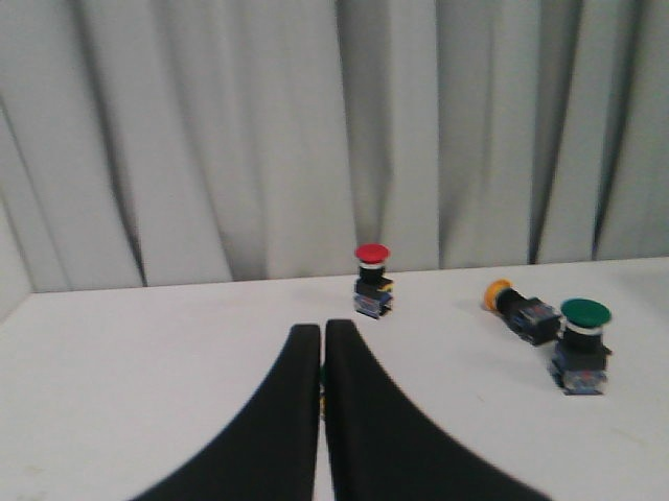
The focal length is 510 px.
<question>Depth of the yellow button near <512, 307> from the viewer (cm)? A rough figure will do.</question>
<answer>Roughly 53 centimetres.</answer>
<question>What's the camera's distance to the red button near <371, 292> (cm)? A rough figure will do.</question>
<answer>About 56 centimetres.</answer>
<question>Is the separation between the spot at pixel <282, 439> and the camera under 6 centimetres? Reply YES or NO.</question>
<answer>NO</answer>
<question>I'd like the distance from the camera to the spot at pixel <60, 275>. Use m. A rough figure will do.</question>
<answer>0.67 metres or so.</answer>
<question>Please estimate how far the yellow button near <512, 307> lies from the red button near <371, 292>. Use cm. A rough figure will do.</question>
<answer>~15 centimetres</answer>
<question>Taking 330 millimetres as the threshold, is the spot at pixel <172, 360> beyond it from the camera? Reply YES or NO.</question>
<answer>YES</answer>
